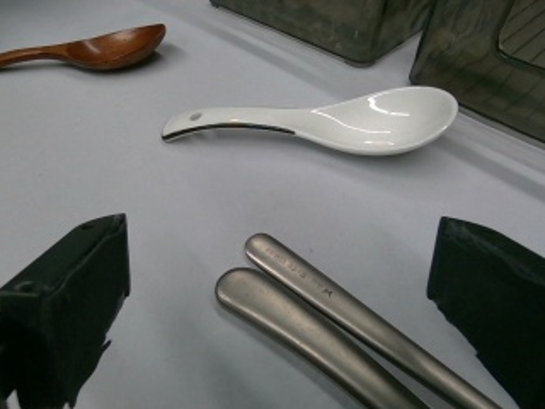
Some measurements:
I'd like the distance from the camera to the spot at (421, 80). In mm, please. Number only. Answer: 200
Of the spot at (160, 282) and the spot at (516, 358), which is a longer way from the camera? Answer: spot at (160, 282)
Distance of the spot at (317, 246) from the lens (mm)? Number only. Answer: 144
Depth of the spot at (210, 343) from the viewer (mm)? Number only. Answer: 121
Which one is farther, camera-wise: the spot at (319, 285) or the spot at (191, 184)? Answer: spot at (191, 184)
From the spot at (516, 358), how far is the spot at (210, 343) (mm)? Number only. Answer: 84
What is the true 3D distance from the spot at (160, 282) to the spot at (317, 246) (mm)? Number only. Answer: 61
